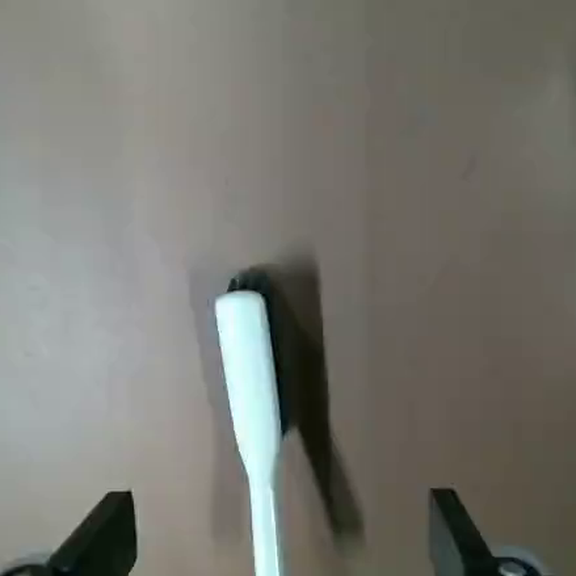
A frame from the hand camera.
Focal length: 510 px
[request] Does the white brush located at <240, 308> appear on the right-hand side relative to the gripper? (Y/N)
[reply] N
